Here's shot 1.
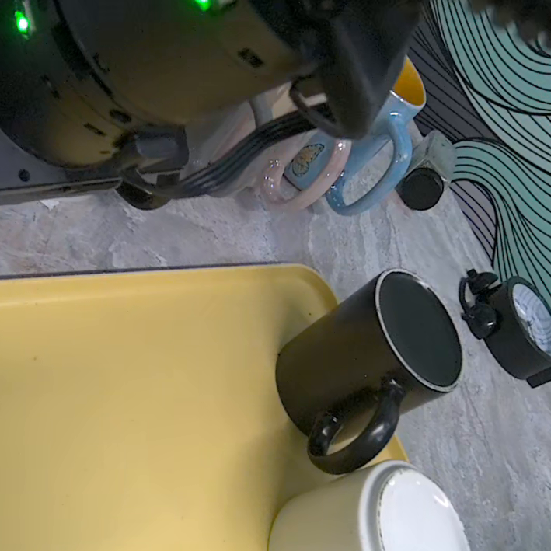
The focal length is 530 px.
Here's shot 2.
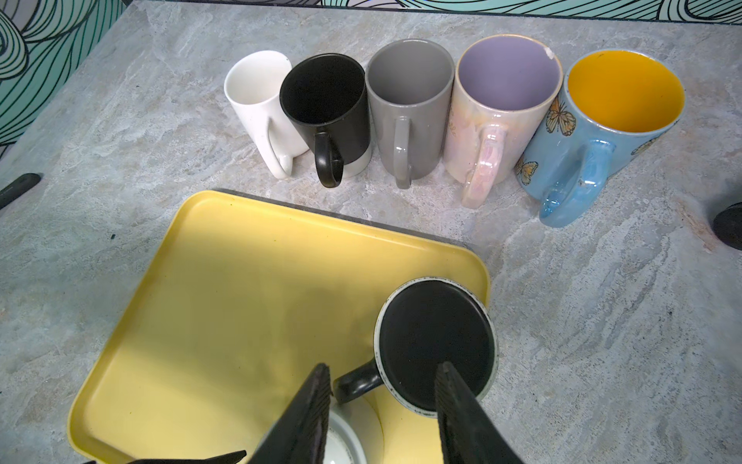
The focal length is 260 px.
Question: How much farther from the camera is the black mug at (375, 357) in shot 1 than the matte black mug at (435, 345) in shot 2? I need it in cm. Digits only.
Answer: 13.6

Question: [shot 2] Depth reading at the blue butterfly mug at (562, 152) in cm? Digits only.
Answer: 22.7

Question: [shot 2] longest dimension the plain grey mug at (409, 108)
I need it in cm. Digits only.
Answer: 12.7

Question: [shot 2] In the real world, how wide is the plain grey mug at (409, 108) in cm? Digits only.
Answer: 7.5

